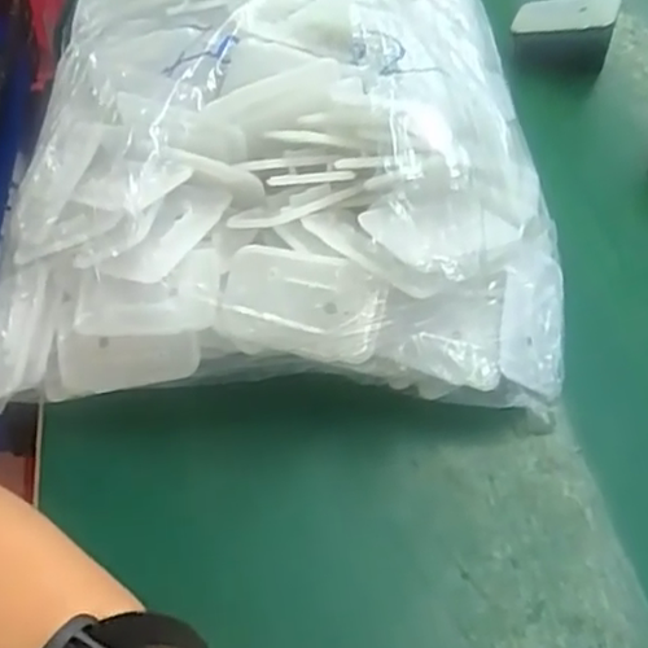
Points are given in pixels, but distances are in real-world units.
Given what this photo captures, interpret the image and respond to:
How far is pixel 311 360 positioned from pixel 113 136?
14.9 centimetres

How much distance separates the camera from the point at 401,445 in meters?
0.371

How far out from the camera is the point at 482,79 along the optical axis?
0.409 m

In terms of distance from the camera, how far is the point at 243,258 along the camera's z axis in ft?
1.115

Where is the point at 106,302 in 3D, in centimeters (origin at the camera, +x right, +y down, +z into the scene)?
(-9.9, -1.0, 35.2)

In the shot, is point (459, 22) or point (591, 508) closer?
point (591, 508)

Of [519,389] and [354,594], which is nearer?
[354,594]

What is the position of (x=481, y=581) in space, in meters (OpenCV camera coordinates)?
(0.063, 0.105, 0.335)

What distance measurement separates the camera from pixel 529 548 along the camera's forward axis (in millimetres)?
343

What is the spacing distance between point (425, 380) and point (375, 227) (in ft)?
0.262

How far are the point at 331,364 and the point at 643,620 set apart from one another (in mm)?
159

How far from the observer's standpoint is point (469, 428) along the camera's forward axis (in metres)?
0.376

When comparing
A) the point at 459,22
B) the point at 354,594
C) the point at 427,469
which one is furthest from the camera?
the point at 459,22

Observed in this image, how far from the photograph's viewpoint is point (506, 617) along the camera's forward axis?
1.069 feet

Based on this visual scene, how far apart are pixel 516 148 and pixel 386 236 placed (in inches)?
3.99

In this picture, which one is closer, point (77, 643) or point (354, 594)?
point (77, 643)

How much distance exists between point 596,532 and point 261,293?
0.174 m

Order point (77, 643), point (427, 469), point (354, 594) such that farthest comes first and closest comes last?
1. point (427, 469)
2. point (354, 594)
3. point (77, 643)

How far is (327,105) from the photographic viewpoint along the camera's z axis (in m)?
0.366

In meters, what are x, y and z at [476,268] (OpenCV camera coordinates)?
(0.064, -0.024, 0.345)

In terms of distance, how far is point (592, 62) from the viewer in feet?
1.782

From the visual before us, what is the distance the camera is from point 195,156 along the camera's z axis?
370mm

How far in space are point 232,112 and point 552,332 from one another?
183 mm
